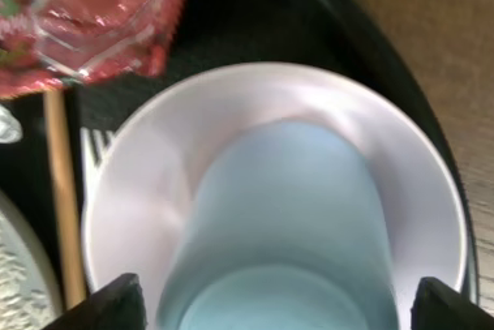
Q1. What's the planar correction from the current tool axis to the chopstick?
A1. Jog 9.1 cm left and 1.7 cm up.

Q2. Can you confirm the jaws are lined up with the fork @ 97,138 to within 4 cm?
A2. No

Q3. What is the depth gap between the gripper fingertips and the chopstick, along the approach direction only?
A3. About 9.0 cm.

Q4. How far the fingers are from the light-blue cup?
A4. I'd put it at 0.7 cm.

